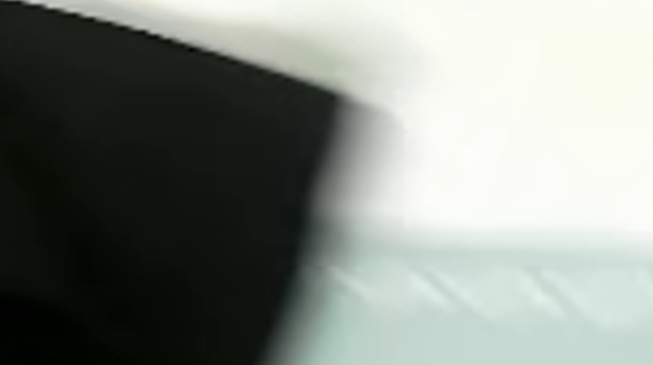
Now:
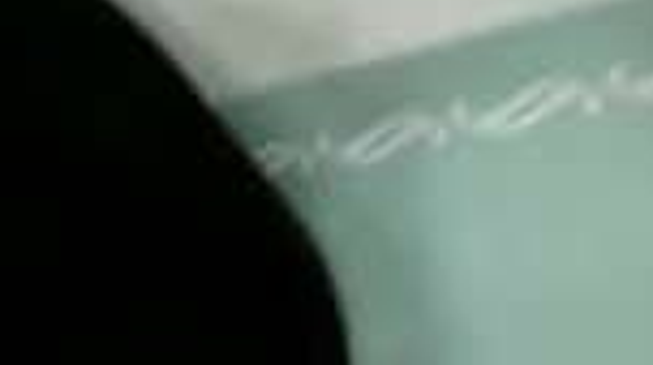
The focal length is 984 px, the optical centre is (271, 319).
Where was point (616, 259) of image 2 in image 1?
out of view
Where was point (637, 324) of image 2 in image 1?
out of view
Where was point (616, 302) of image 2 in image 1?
out of view
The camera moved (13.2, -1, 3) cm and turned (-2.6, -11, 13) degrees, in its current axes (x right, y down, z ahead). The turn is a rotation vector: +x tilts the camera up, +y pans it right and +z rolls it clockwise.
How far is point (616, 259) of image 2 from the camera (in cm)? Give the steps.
Match in image 1: out of view, so can't triangulate
Estimated depth ≈ 22.9 cm
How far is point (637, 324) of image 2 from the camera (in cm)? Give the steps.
Match in image 1: out of view, so can't triangulate
Estimated depth ≈ 23.2 cm
